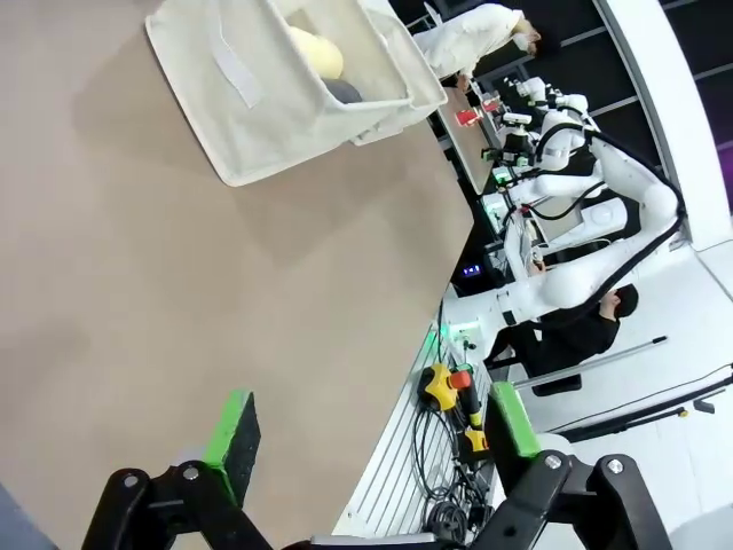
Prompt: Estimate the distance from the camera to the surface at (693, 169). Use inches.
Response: 129.5

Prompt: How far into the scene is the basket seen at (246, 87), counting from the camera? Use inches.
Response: 12.8

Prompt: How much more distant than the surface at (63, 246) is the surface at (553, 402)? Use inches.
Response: 108.6

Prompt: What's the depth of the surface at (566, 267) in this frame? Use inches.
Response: 37.9

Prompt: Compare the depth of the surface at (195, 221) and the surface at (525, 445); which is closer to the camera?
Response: surface at (525, 445)

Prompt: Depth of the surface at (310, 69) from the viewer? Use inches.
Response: 11.8

